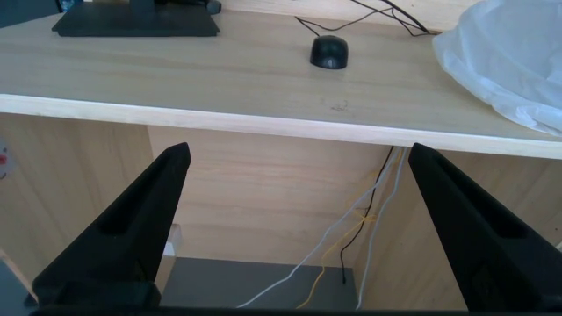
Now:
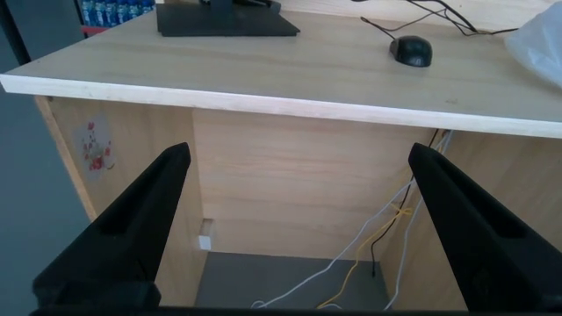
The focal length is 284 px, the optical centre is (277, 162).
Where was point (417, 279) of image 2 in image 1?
[381, 288]
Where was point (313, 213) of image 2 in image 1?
[279, 218]
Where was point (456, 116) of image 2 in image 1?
[335, 123]
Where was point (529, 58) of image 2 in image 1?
[445, 60]
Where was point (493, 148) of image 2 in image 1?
[445, 154]
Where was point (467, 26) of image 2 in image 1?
[417, 26]
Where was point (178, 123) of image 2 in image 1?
[122, 126]
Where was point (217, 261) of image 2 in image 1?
[184, 266]
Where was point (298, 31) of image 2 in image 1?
[218, 31]
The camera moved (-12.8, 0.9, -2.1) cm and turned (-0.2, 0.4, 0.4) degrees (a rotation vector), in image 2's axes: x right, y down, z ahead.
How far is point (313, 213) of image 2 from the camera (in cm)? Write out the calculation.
In image 1: (279, 218)
Lens distortion: small
Without the rotation = (279, 218) rotated by (0.2, -0.4, -0.4) degrees = (277, 217)
Shift in x = 277 − 313 = -36 px
Pixels from centre = 277 − 277 = 0 px
Depth = (focal length × move right − pixels from centre × move ahead) ÷ shift = (284 × (-12.8) − 0 × (-2.1)) ÷ (-36) = (-3635.2 − 0) ÷ (-36) = -3635.2 ÷ (-36) = 101.0 cm
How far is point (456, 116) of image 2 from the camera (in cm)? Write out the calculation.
In image 1: (335, 123)
Lens distortion: small
Without the rotation = (335, 123) rotated by (0.2, -0.4, -0.4) degrees = (333, 122)
Shift in x = 333 − 456 = -123 px
Pixels from centre = 333 − 277 = 56 px
Depth = (focal length × move right − pixels from centre × move ahead) ÷ shift = (284 × (-12.8) − 56 × (-2.1)) ÷ (-123) = (-3635.2 − (-117.6)) ÷ (-123) = -3517.6 ÷ (-123) = 28.6 cm
